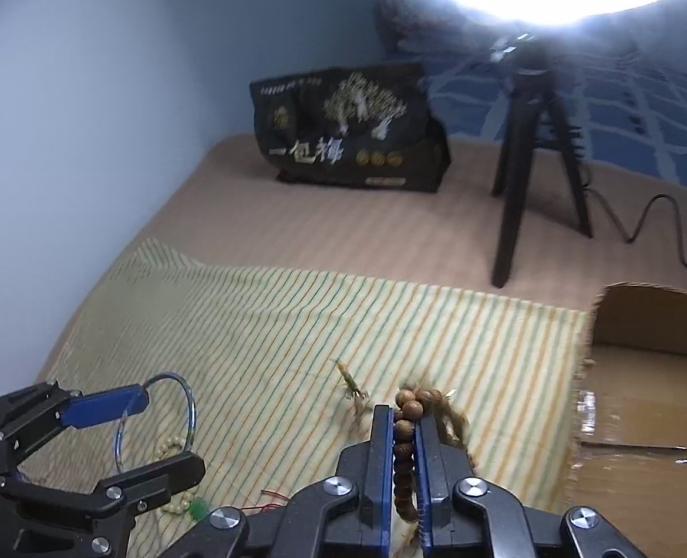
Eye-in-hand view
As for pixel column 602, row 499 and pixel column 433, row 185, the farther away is pixel column 433, row 185.
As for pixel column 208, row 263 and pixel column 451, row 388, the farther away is pixel column 208, row 263.
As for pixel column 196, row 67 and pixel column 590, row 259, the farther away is pixel column 196, row 67.
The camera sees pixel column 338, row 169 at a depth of 42.3 cm.
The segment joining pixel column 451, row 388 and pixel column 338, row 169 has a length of 29.2 cm.
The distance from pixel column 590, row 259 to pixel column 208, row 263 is 40.9 cm.
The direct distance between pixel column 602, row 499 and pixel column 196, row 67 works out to 78.6 cm.
